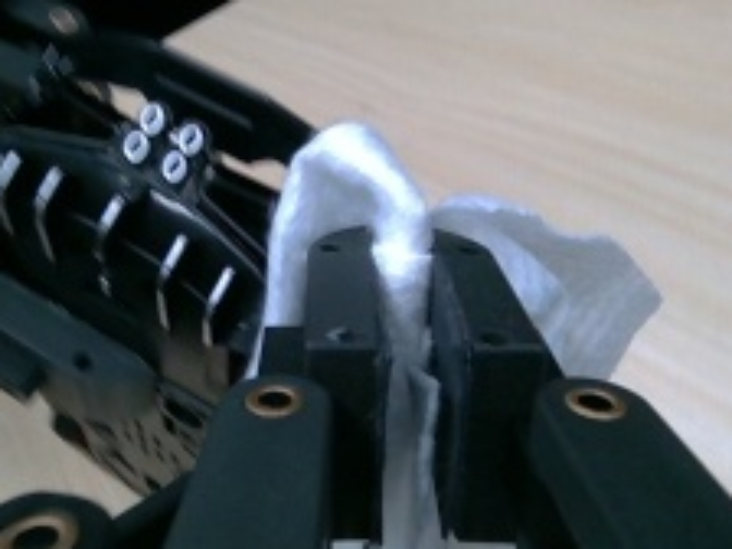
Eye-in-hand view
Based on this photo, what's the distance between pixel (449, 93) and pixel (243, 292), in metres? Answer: approx 0.26 m
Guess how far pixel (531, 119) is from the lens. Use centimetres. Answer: About 33 cm from the camera.
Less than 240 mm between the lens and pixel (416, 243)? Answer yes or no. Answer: Yes.
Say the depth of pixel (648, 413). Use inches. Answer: 3 in from the camera.
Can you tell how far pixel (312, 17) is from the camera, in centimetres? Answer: 47 cm or so.
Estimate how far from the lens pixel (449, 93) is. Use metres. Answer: Depth: 0.36 m.
